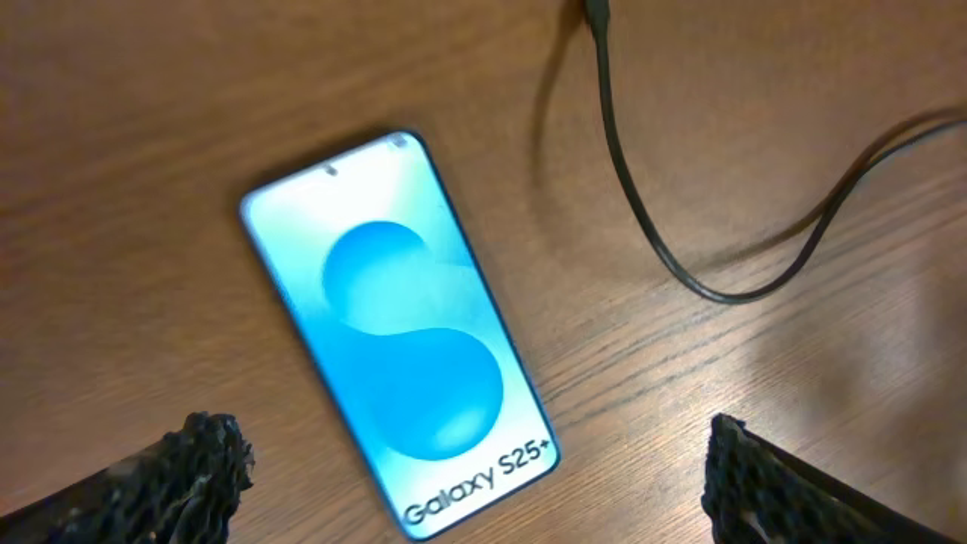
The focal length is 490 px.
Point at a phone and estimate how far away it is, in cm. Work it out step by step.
Pixel: (351, 224)
Edges: (324, 162), (487, 505)
Size in the image = √((487 - 324)² + (505 - 162)²) = 380 px
Actual size ≈ 15.6 cm
Depth = focal length · actual size / size in the image = 490 · 15.6 / 380 = 20.1 cm
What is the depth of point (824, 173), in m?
0.251
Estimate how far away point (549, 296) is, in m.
0.219
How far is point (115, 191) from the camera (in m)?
0.177
